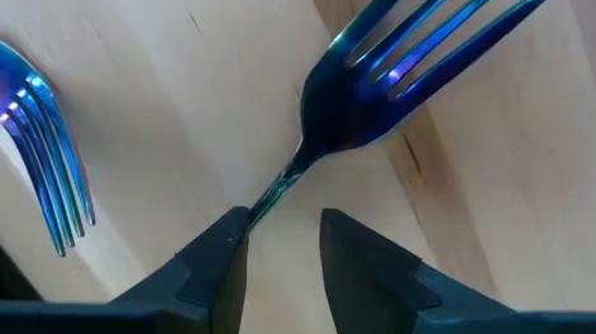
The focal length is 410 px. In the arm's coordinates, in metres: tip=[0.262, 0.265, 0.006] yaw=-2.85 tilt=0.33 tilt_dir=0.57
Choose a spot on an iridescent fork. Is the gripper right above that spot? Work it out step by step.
Iridescent fork: pixel (361, 96)
Where the gripper would land: (286, 227)
Gap right in the image: about 0.016 m
Gap up in the image: about 0.037 m
Image right, in the arm's axes = (cos(yaw), sin(yaw)) = (cos(-2.85), sin(-2.85)) = (-0.958, -0.287)
Image up, in the arm's axes = (-sin(yaw), cos(yaw)) = (0.287, -0.958)
Move = gap right * image right + gap up * image up = 0.016 * (-0.958, -0.287) + 0.037 * (0.287, -0.958) = (-0.005, -0.040) m
New position = tip + move = (0.262, 0.265) + (-0.005, -0.040) = (0.257, 0.225) m
Distance to move = sqrt((-0.005)^2 + (-0.040)^2) = 0.040 m
Lined up (within 0.02 m)? 0.040 >= 0.02, so no
